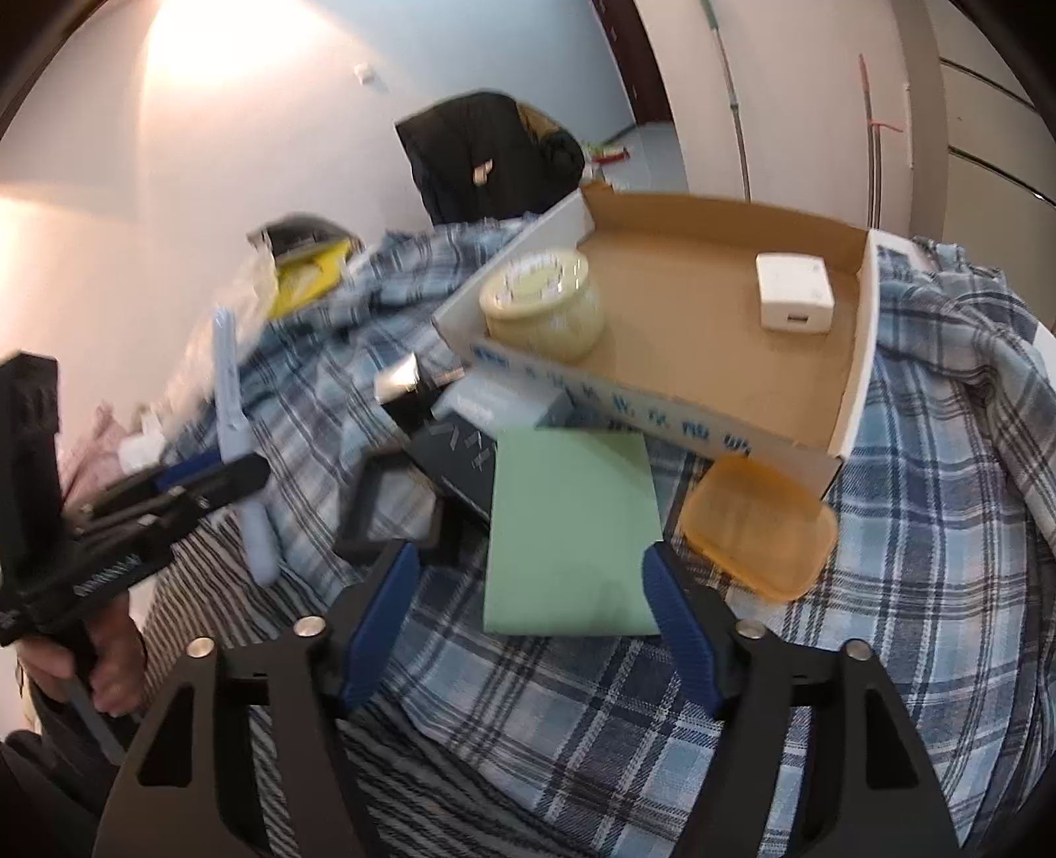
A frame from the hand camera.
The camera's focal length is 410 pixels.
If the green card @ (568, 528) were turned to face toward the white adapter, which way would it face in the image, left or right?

right

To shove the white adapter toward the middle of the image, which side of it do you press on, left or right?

right

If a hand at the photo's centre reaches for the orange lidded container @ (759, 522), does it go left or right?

right

